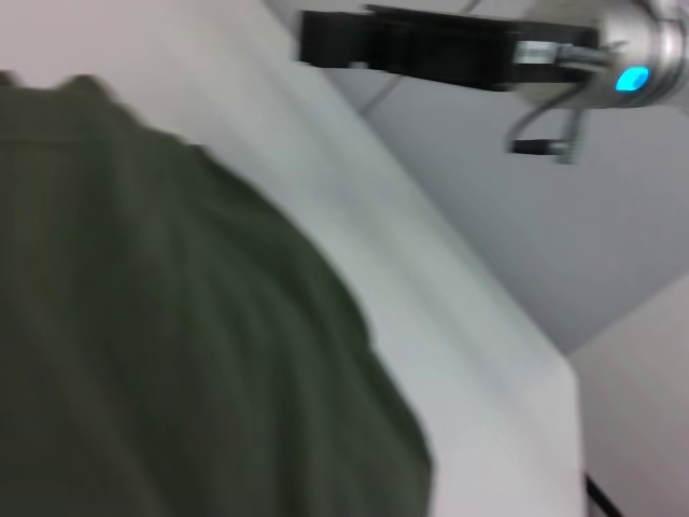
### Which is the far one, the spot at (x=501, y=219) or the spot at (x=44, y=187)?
the spot at (x=501, y=219)

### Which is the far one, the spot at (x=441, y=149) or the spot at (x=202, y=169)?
the spot at (x=441, y=149)

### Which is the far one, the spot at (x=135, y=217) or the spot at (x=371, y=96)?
the spot at (x=371, y=96)

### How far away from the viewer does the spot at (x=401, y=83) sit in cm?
78.5cm

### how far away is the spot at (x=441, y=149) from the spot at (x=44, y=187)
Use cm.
59.4cm

